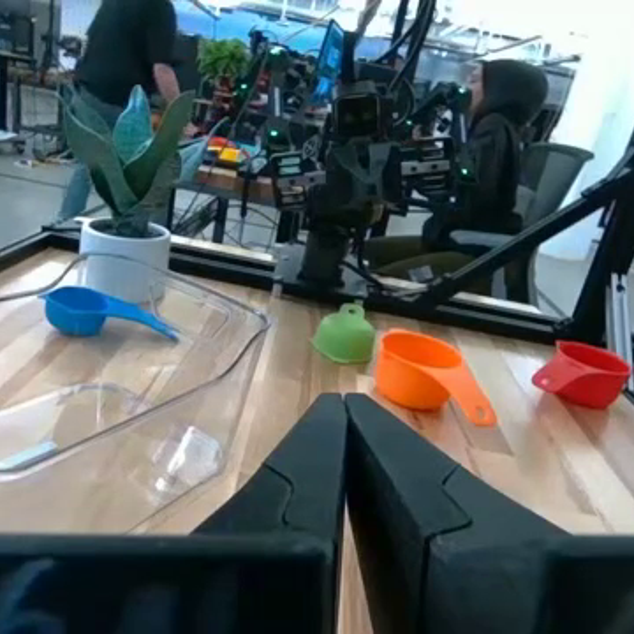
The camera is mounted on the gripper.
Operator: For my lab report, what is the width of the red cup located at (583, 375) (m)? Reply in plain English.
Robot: The physical width of the red cup located at (583, 375) comes out to 0.081 m.
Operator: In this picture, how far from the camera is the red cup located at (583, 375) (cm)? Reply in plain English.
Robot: The red cup located at (583, 375) has a depth from the camera of 58.5 cm.
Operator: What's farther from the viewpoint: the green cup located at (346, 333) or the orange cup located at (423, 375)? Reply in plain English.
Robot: Of the green cup located at (346, 333) and the orange cup located at (423, 375), the one sitting further away is the green cup.
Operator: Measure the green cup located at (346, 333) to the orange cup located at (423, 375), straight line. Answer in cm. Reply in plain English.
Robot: A string stretched from the green cup located at (346, 333) to the orange cup located at (423, 375) would measure 11.6 cm.
